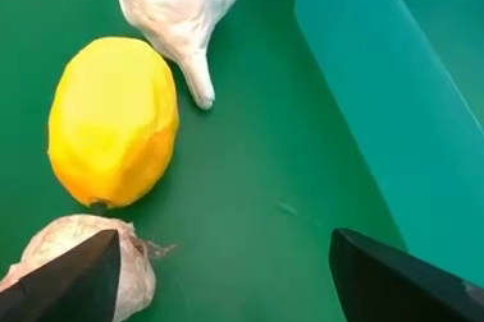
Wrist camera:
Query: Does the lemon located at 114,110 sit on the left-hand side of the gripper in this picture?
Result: yep
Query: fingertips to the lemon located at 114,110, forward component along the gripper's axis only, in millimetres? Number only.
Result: 54
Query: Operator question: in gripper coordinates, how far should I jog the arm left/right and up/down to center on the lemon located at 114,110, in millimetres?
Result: 35 left, 27 up
